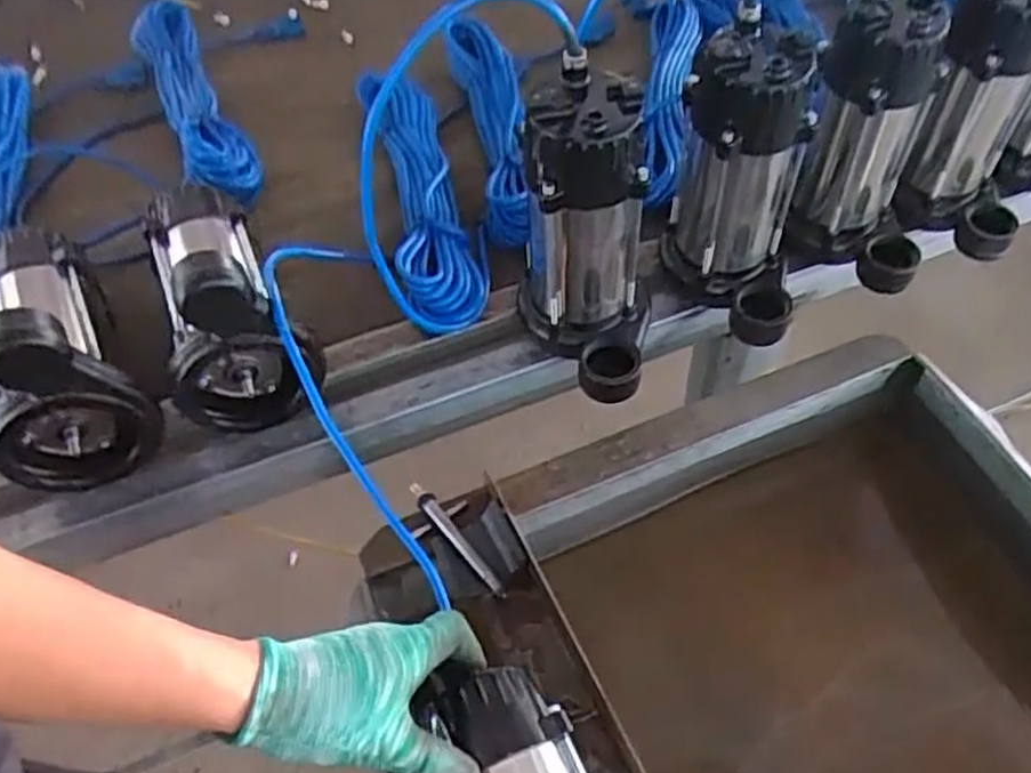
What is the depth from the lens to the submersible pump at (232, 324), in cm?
72.5
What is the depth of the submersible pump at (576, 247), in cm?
70.5
